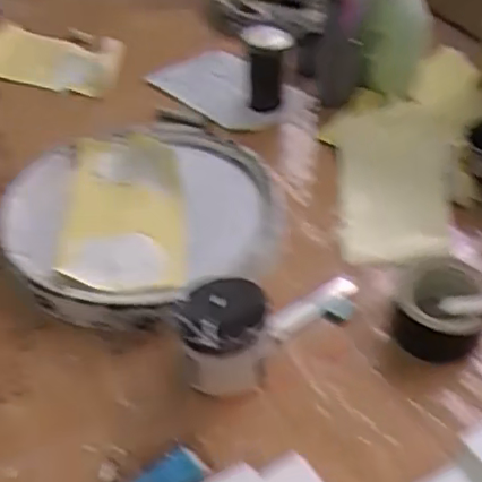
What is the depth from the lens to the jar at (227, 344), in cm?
60.3
